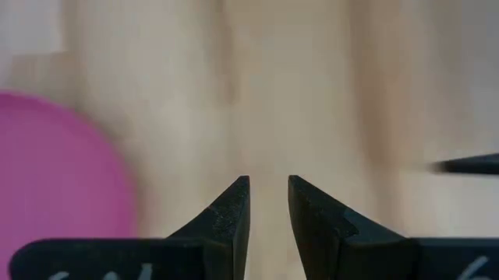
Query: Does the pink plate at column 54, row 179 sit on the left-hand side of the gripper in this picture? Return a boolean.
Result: true
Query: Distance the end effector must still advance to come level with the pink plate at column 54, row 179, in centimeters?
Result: 7.6
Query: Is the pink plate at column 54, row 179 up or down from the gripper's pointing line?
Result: down
